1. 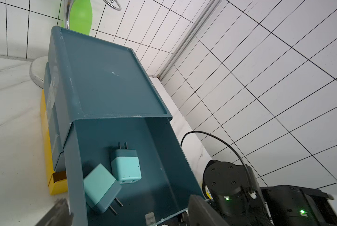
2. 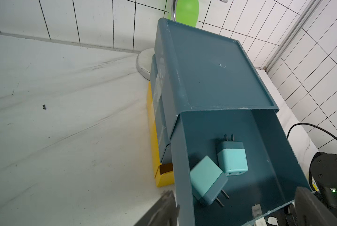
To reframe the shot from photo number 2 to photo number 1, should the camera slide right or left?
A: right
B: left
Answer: A: right
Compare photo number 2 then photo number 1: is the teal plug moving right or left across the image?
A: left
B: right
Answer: A: left
